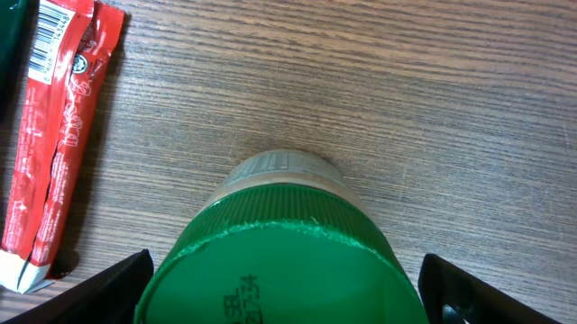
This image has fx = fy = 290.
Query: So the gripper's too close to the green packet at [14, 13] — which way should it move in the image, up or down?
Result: down
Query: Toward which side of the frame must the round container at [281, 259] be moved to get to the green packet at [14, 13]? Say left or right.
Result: left
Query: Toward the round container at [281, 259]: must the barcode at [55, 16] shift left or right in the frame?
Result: right
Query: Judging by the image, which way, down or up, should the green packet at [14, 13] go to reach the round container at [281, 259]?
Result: down
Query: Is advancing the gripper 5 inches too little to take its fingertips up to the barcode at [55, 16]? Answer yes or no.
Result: no
